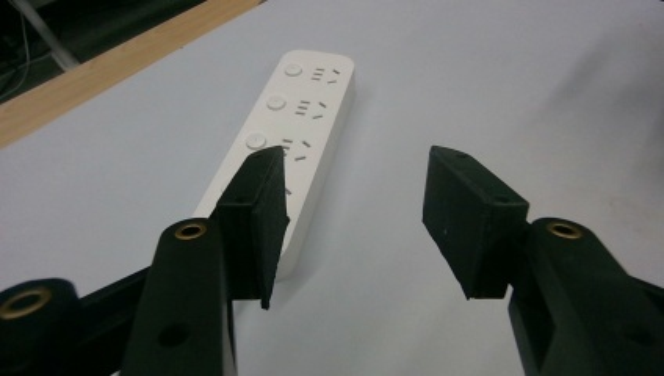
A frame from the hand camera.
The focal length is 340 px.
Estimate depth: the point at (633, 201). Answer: 24.5 cm
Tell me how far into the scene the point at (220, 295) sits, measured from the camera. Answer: 5.8 cm
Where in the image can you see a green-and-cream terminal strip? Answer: I can't find the green-and-cream terminal strip in this picture.
